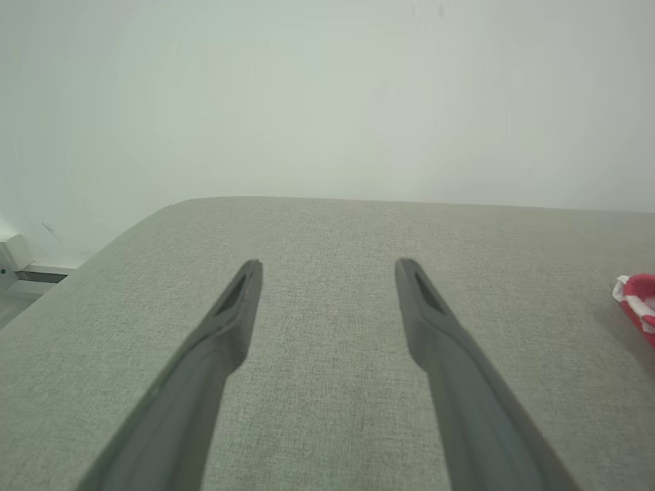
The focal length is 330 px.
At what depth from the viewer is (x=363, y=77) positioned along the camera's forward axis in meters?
0.57

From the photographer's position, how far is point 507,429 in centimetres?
5.7

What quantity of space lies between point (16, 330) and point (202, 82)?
505 mm

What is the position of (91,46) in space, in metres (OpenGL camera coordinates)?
(-0.441, 0.374, -0.611)

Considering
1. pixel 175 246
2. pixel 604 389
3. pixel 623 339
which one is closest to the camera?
pixel 604 389

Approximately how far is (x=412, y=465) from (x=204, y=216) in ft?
1.28

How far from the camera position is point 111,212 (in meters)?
0.78

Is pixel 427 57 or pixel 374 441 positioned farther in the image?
pixel 427 57

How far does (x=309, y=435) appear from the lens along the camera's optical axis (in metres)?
0.19

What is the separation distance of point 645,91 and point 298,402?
711mm

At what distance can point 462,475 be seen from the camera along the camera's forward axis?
60 millimetres

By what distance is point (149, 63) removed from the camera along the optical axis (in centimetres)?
61.1

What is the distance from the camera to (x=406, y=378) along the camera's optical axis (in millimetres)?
217

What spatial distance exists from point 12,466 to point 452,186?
0.68m

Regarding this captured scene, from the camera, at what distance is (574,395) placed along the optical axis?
7.89 inches

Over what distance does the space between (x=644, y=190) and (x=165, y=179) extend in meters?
0.94

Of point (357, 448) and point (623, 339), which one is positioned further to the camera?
point (623, 339)

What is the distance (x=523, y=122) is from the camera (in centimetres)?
57.0

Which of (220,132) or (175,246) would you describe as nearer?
(175,246)

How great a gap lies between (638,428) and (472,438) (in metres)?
0.21

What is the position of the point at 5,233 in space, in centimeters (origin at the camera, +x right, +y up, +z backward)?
(-88.0, 3.4, -86.5)

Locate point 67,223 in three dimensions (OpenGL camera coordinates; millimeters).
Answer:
(-656, 57, -817)

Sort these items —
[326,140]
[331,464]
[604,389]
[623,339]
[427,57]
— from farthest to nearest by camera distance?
1. [326,140]
2. [427,57]
3. [623,339]
4. [604,389]
5. [331,464]
